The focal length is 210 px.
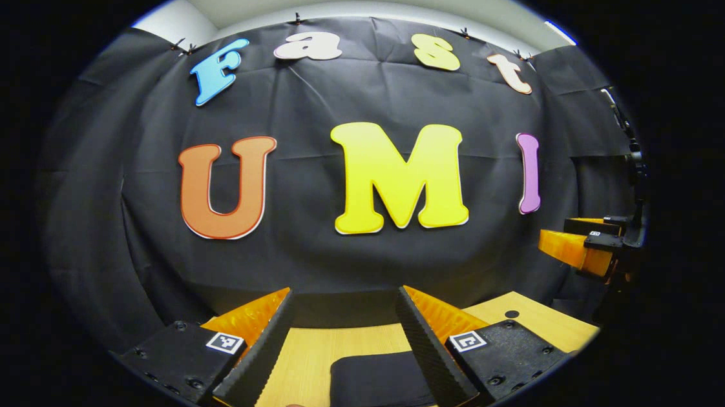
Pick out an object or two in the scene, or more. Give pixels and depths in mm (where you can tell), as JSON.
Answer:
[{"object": "dark jeans", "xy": [380, 380]}, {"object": "wooden table", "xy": [313, 366], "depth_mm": 321}]

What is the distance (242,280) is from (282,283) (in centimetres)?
10.2

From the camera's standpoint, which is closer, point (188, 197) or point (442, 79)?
point (188, 197)

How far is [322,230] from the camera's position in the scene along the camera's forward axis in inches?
16.93

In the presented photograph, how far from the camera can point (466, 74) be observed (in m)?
0.486

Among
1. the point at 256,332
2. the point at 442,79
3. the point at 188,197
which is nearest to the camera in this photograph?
the point at 256,332

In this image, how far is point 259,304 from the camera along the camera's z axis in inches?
4.13

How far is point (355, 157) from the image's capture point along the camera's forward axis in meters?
0.437

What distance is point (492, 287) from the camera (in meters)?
0.518

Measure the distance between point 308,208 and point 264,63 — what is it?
49.3 cm

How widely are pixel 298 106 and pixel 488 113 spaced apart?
54.4cm

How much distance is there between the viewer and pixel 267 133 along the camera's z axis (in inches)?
16.33

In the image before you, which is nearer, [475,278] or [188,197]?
[188,197]

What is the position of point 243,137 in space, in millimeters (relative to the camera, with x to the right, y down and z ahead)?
(-274, -182, 406)

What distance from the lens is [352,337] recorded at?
0.458m

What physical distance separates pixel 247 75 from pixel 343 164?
16.48 inches

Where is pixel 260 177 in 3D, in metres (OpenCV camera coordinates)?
(-0.221, -0.066, 0.407)

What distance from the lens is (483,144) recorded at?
478 millimetres
